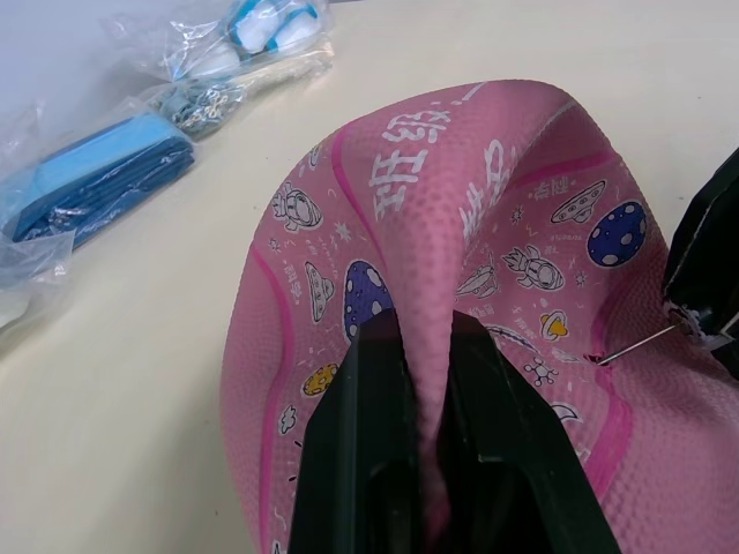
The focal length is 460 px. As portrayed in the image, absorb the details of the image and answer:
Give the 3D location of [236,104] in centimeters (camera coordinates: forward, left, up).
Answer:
(52.4, 15.4, 20.6)

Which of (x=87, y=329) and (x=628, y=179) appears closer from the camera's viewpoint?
(x=628, y=179)

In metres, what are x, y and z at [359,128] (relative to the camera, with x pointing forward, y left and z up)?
(0.094, 0.002, 0.032)

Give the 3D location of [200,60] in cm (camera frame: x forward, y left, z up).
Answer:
(58.2, 21.8, 28.6)

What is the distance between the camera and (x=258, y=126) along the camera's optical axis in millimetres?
488

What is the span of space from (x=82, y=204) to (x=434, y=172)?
44.4 cm

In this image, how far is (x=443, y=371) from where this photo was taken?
0.064m

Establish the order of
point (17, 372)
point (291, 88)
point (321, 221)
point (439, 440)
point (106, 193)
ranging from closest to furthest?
point (439, 440) < point (321, 221) < point (17, 372) < point (106, 193) < point (291, 88)

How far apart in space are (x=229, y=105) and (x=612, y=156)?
19.01 inches

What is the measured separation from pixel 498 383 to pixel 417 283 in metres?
0.018

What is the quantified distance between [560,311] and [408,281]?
3.51 inches

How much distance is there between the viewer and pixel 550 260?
0.136 meters

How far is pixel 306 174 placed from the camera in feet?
0.384

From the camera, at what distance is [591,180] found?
0.421 ft

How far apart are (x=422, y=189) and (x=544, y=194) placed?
83mm

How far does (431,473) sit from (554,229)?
9.5cm

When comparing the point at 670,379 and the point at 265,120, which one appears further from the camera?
the point at 265,120

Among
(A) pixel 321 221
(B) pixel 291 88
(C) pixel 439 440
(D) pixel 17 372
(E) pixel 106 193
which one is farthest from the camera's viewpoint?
(B) pixel 291 88

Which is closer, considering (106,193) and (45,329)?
(45,329)

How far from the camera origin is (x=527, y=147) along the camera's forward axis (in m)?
0.094

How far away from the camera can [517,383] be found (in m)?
0.065

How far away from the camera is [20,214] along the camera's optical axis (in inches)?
15.15

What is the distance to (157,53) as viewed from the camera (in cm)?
58.1
